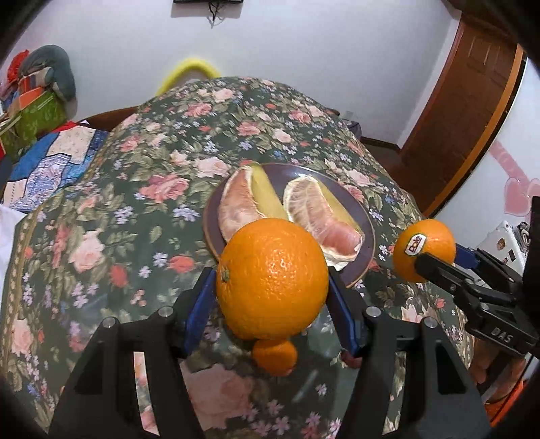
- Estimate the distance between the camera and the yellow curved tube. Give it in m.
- 0.943 meters.
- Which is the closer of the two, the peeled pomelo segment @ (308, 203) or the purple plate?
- The peeled pomelo segment.
